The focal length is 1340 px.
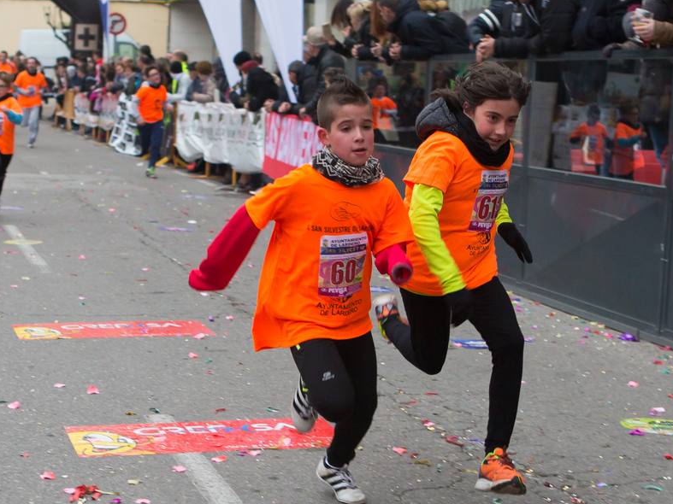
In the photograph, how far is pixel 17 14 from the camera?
60.9 meters

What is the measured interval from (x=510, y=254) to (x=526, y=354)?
267 cm

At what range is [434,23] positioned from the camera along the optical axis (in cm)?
1178

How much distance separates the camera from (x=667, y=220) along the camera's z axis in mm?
8456

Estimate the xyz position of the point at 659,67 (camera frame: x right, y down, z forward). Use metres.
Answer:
(2.10, -1.19, 8.56)

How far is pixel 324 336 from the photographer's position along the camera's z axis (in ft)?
16.3

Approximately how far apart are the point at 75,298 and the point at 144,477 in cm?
449

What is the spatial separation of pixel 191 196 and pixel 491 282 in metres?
12.9

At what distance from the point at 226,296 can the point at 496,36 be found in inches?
114

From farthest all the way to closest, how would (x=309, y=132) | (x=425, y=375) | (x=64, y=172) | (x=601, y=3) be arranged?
1. (x=64, y=172)
2. (x=309, y=132)
3. (x=601, y=3)
4. (x=425, y=375)

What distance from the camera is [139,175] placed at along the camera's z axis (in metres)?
21.6

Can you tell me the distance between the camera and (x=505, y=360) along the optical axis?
528 cm

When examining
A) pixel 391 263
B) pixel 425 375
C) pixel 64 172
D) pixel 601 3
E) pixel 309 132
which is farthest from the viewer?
pixel 64 172

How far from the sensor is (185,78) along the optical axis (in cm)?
2502

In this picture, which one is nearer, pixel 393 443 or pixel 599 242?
pixel 393 443

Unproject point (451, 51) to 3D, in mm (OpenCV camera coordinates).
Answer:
(997, -1746, 11581)

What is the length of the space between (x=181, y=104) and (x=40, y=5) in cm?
3975

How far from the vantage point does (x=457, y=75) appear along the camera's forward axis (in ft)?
36.4

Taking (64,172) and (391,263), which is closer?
(391,263)

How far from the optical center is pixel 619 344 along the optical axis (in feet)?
28.1

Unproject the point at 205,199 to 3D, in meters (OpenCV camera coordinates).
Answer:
(-1.72, -0.70, 17.75)

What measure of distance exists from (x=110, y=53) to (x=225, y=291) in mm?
28817
